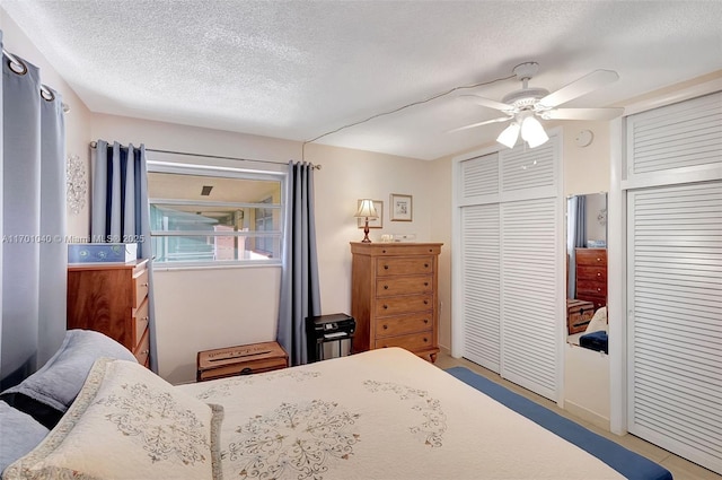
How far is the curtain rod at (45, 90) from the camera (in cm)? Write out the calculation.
Opposite edges: (3, 52), (69, 111)
True size ≈ 36.9 cm
Apparent size = √((69 − 3)² + (111 − 52)²) = 89 px
Focal length ≈ 310 px
Depth = focal length × true size / apparent size = 310 × 36.9 / 89 = 128.5 cm
